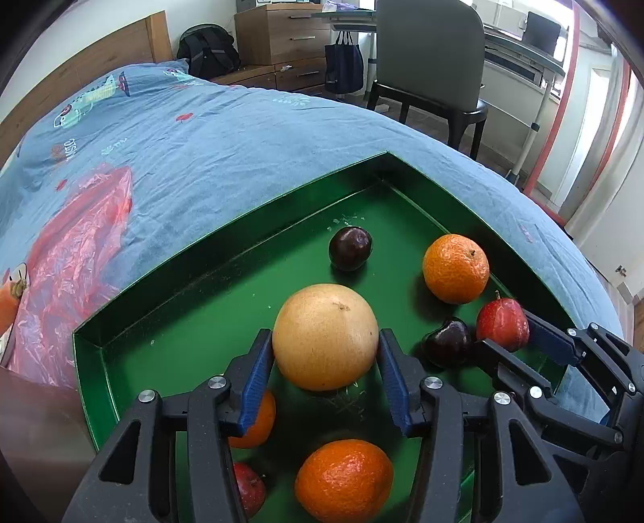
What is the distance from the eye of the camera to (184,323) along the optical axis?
14.6 cm

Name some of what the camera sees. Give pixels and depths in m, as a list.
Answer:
- green tray (169, 298): 0.154 m
- pale yellow grapefruit (325, 336): 0.096 m
- blue-covered bed (209, 153): 0.259 m

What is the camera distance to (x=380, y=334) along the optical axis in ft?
0.365

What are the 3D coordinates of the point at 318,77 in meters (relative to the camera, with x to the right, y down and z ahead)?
(-0.032, -1.271, 1.250)

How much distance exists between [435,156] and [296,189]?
169 millimetres

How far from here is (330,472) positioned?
0.071 m

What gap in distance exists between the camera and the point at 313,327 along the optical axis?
9.7 cm

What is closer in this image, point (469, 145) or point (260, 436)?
point (260, 436)

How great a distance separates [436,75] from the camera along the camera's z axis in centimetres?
57.2

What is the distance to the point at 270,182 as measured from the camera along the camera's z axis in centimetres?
21.5

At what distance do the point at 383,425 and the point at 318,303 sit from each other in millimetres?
79

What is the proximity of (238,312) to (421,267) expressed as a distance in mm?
129

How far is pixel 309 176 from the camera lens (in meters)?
0.219

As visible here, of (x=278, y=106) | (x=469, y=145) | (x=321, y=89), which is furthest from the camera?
(x=321, y=89)

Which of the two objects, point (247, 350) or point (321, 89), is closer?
point (247, 350)

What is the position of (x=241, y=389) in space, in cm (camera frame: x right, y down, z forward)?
(-2.7, 4.0, 7.3)

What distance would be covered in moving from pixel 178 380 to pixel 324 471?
0.349ft

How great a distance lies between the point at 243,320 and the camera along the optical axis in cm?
14.8
